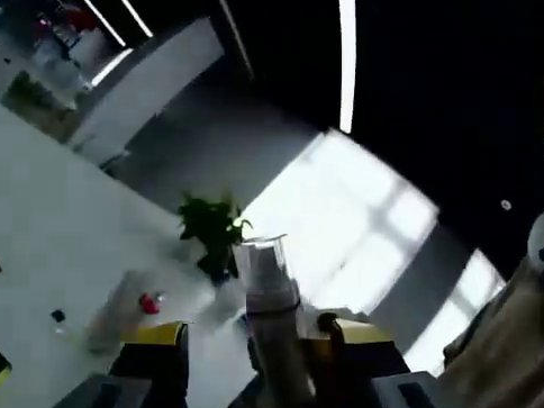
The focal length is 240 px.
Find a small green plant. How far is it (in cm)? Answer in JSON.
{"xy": [214, 224], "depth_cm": 109.6}
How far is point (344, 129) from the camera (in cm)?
243.1
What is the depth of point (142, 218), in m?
1.08
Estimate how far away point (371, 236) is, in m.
2.28
